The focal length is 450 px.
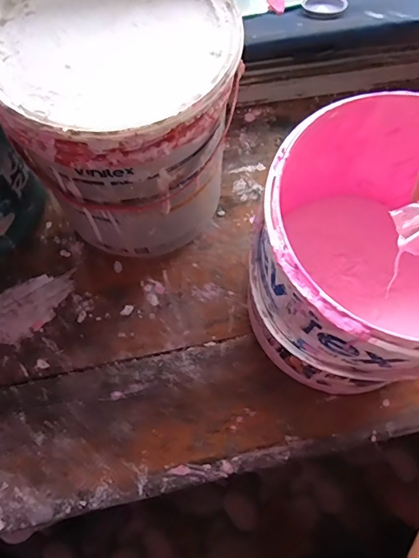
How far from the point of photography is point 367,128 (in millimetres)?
321

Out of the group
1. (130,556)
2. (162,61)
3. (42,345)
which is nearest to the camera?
(162,61)

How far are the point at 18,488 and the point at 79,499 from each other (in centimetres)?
5.3

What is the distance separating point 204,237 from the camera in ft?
1.509

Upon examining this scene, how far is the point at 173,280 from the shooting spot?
444 millimetres

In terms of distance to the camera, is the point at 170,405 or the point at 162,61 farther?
the point at 170,405

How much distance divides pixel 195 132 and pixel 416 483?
1.015 m

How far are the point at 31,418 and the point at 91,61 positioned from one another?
0.295 meters

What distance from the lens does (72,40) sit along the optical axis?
299 millimetres

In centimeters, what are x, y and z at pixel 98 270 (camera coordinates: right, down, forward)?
(-11.0, -0.9, 44.6)

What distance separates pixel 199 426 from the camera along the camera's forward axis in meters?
0.397

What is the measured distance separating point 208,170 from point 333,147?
0.342 feet

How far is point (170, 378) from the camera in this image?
410 millimetres

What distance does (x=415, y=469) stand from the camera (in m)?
1.013

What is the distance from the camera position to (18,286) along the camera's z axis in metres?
0.436

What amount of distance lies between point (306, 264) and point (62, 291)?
233 millimetres

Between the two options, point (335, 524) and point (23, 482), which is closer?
point (23, 482)

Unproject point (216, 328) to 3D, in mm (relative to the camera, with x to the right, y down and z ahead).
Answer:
(7, 47, 428)

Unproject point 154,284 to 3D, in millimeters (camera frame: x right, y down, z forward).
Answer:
(-54, 6, 442)

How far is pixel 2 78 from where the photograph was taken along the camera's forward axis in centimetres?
28.3

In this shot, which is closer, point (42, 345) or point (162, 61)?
point (162, 61)

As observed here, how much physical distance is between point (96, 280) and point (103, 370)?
8.9 centimetres

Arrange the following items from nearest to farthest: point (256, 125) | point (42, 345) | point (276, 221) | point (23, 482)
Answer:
point (276, 221), point (23, 482), point (42, 345), point (256, 125)
